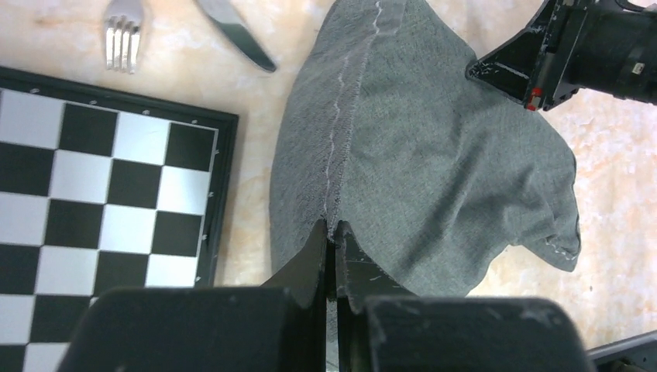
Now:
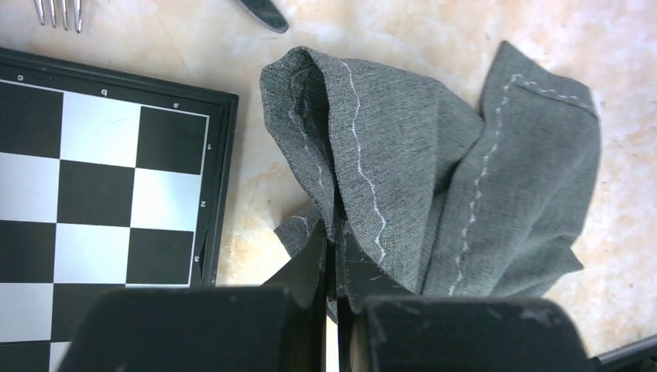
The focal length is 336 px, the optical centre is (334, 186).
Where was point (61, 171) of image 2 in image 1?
[112, 166]
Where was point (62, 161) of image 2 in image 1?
[113, 159]
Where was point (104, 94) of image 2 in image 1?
[145, 113]
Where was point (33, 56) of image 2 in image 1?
[103, 88]
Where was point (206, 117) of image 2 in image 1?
[215, 130]
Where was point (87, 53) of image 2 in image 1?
[135, 88]
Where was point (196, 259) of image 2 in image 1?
[203, 237]
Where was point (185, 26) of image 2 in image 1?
[203, 69]
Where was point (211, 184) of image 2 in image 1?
[217, 180]
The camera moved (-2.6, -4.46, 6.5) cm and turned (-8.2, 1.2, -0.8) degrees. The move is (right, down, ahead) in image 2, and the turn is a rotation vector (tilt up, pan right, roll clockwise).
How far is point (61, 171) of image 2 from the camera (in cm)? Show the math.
In image 1: (112, 166)
Lens distortion: small
With the camera's turn undone = (112, 166) rotated by (8.2, -1.2, 0.8) degrees = (98, 113)
Disparity in y = 113 − 171 = -58 px
Pixels from centre = 113 − 186 = -73 px
Depth = (focal length × move down − pixels from centre × move ahead) / disparity = (336 × (-4.46) − (-73) × 6.5) / (-58) = (-1498.56 − (-474.5)) / (-58) = -1024.06 / (-58) = 17.7 cm
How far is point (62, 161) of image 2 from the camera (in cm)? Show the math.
In image 1: (113, 159)
Lens distortion: small
With the camera's turn undone = (113, 159) rotated by (8.2, -1.2, 0.8) degrees = (98, 106)
Disparity in y = 106 − 161 = -55 px
Pixels from centre = 106 − 186 = -80 px
Depth = (focal length × move down − pixels from centre × move ahead) / disparity = (336 × (-4.46) − (-80) × 6.5) / (-55) = (-1498.56 − (-520)) / (-55) = -978.56 / (-55) = 17.8 cm
